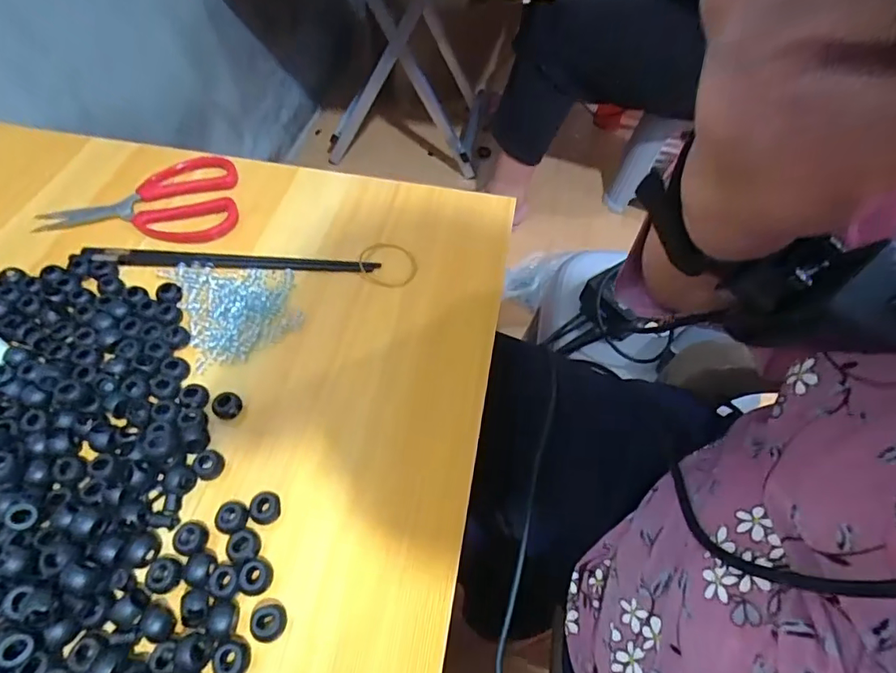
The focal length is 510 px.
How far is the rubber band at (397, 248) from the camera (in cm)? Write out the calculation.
Opposite edges: (357, 261), (416, 261)
Real size across the view ≈ 4.9 cm
Apparent size = 416 - 357 = 59 px
Distance = focal length × real size / apparent size = 510 × 4.9 / 59 = 42.4 cm
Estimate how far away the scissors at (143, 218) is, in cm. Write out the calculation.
Opposite edges: (36, 216), (238, 214)
Real size across the view ≈ 17.6 cm
Apparent size = √((238 - 36)² + (216 - 214)²) = 202 px
Distance = focal length × real size / apparent size = 510 × 17.6 / 202 = 44.4 cm
